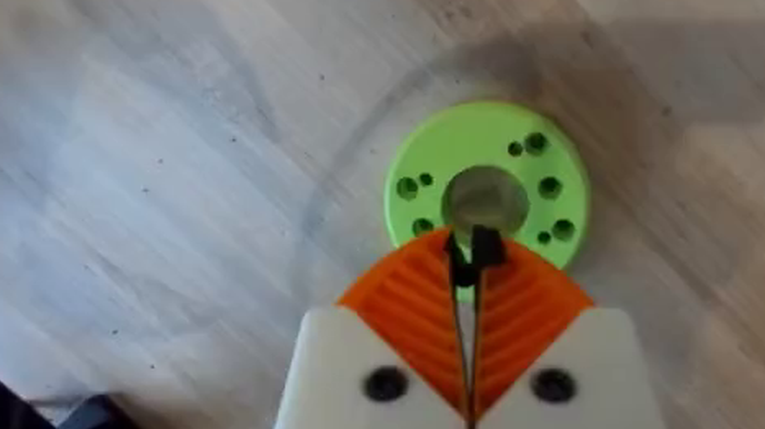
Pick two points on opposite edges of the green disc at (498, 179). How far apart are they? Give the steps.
Actual size ≈ 8.8 cm
Opposite edges: (391, 165), (588, 192)
Size in the image = √((588 − 391)² + (192 − 165)²) = 199 px
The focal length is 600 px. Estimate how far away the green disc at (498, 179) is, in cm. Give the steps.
Distance from the camera = focal length × actual size ÷ size in the image = 600 × 8.8 ÷ 199 = 26.5 cm
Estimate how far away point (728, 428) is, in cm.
30.6
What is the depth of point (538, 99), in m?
0.274
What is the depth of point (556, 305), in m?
0.168
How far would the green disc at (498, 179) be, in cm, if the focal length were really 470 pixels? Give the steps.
Distance from the camera = focal length × actual size ÷ size in the image = 470 × 8.8 ÷ 199 = 20.8 cm
